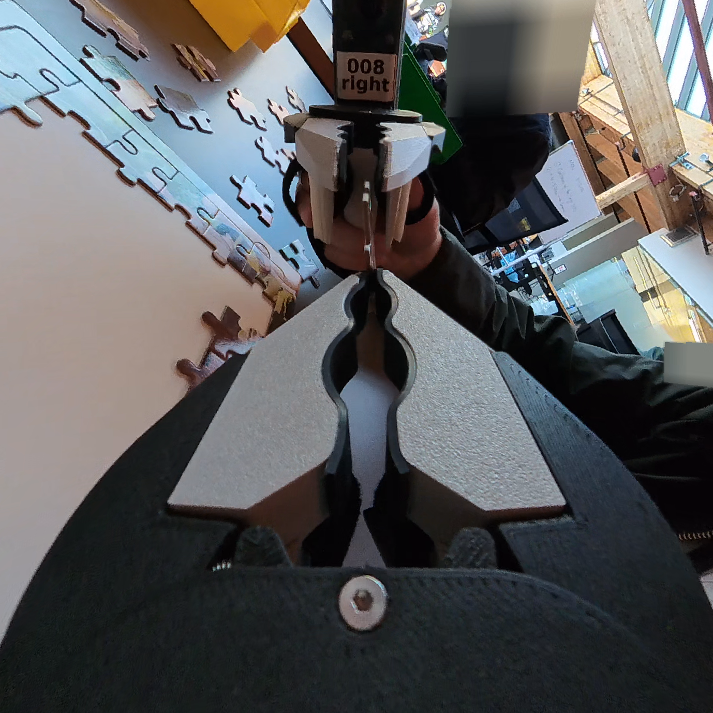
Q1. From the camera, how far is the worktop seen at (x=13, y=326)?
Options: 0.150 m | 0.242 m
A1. 0.150 m

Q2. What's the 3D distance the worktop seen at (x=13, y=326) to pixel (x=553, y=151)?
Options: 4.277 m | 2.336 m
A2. 4.277 m

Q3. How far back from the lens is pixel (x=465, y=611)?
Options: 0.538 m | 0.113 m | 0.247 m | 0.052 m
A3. 0.052 m

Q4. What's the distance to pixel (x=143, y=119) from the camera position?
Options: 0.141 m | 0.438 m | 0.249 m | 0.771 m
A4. 0.249 m

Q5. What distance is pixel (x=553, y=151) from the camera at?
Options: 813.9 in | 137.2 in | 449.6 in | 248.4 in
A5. 137.2 in

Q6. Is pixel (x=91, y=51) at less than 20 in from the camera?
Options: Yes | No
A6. Yes

